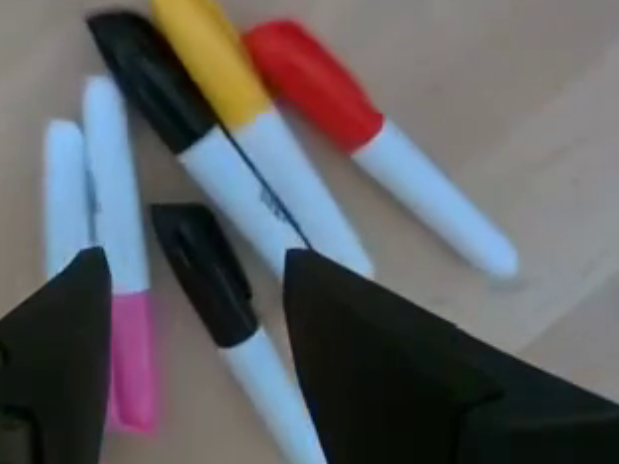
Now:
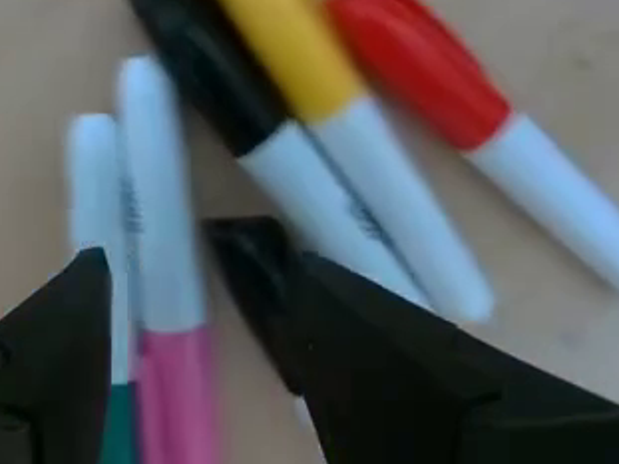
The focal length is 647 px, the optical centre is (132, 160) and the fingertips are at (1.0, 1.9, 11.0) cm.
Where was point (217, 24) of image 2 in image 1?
[161, 54]
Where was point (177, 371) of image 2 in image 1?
[126, 328]
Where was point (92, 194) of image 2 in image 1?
[63, 185]
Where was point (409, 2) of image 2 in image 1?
[307, 39]
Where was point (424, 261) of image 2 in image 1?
[320, 239]
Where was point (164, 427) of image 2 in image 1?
[117, 375]
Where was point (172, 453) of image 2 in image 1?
[123, 395]
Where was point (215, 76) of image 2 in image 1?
[159, 93]
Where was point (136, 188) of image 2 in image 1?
[96, 179]
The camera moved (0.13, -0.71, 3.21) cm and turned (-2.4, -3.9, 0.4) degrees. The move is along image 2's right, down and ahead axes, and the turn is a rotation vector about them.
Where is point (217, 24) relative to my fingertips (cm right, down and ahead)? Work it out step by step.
Match in image 1: (161, 54)
Lens distortion: small, but the parallax is too slight for a reliable depth
Depth ≈ 11.0 cm
Right of the camera = (x - centre x) × depth / focal length = (217 - 132) × 11.0 / 647 = 1.4 cm
Down from the camera = (y - centre y) × depth / focal length = (24 - 160) × 11.0 / 647 = -2.3 cm
Offset = (right, down, depth) - fingertips = (1.4, -2.3, 11.0) - (1.0, 1.9, 11.0) = (0.4, -4.2, 0.0) cm
Between the fingers? no
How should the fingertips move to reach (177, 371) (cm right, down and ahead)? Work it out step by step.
Match in image 1: (126, 328)
Lens distortion: small
Corrected for the turn = (126, 328) rotated by (2.4, 3.9, -0.4) degrees = (171, 300)
Disparity in y = 300 - 371 = -71 px
Pixels from centre = 300 - 160 = 140 px
Depth = (focal length × move down - pixels from centre × move ahead) / disparity = (647 × (-0.71) - 140 × 3.21) / (-71) = (-459.37 - 449.4) / (-71) = -908.77 / (-71) = 12.8 cm
Right of the camera = (x - centre x) × depth / focal length = (177 - 132) × 12.8 / 647 = 0.9 cm
Down from the camera = (y - centre y) × depth / focal length = (371 - 160) × 12.8 / 647 = 4.2 cm
Offset = (right, down, depth) - fingertips = (0.9, 4.2, 12.8) - (1.0, 1.9, 11.0) = (-0.1, 2.3, 1.8) cm
Between the fingers? no
